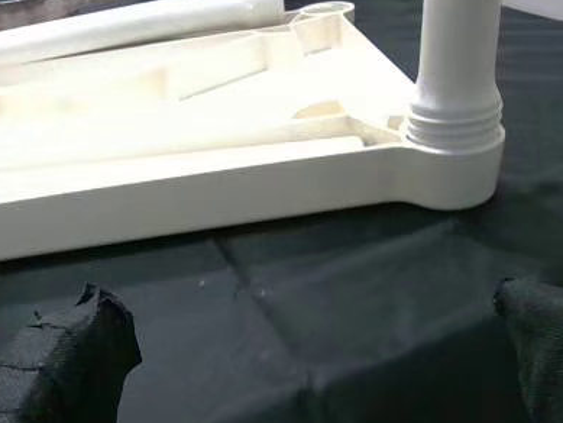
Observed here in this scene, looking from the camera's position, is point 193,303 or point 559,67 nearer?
point 193,303

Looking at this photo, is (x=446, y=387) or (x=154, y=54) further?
(x=154, y=54)

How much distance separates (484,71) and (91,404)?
238 mm

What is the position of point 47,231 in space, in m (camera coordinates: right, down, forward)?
(-0.112, 0.010, 0.279)

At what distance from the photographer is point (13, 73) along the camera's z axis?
0.465 meters

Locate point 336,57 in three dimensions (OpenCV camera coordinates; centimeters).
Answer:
(4.5, -12.5, 48.8)

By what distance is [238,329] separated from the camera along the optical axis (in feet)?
0.787

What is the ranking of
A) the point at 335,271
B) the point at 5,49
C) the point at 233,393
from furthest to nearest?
the point at 5,49 > the point at 335,271 > the point at 233,393

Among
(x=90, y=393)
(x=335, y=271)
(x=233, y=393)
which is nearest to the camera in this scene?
(x=90, y=393)

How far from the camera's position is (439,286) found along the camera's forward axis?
0.816ft

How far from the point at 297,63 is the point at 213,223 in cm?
24.1

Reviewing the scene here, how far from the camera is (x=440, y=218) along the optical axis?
0.964 feet

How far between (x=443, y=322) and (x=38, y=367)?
187mm

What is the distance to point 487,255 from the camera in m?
0.264

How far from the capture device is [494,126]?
0.283 meters

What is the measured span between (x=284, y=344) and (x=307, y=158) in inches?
3.62

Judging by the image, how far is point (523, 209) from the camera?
292mm

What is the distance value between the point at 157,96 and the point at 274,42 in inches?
4.23

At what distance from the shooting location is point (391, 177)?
0.289 m

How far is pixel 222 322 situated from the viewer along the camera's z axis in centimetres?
24.5

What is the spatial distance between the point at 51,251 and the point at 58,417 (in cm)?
23.4

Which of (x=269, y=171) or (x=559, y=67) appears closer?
(x=269, y=171)

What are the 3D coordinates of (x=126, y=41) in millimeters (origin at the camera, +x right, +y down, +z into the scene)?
(-126, -137, 486)
